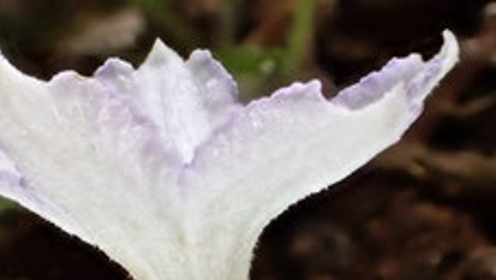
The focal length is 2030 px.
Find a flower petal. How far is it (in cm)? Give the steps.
Pixel: (302, 145)
Opposite edges: (189, 208), (455, 55)
Size in pixels = √((455 − 189)² + (208 − 55)²) = 307 px
Real size ≈ 1.6 cm
Distance = focal length × real size ÷ size in pixels = 2030 × 1.6 ÷ 307 = 10.6 cm
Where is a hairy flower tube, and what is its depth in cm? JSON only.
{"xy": [182, 224], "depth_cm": 10.5}
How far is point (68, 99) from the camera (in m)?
0.103
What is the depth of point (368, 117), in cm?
10.2
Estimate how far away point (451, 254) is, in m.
0.172
